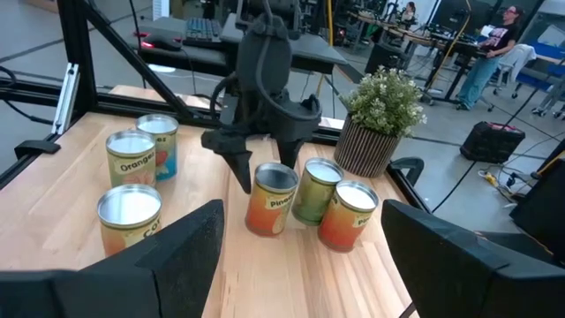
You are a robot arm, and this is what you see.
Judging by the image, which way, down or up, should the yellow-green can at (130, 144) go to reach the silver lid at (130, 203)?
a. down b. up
a
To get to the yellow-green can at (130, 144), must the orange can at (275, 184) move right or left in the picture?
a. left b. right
a
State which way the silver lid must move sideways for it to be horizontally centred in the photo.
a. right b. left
a
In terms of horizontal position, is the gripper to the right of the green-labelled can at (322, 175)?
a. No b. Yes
a
